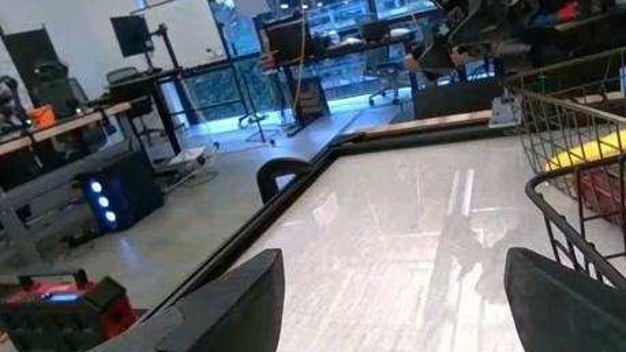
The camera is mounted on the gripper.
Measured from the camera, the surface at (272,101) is 528 centimeters away.
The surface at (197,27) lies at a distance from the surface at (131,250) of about 280 centimeters.
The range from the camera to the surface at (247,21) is 483 centimeters.
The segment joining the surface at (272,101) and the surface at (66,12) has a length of 216 centimeters.
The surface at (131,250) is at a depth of 312 centimeters.
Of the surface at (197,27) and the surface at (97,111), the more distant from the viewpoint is the surface at (197,27).
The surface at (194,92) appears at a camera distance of 542 centimeters.
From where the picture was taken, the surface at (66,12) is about 451 centimeters away.
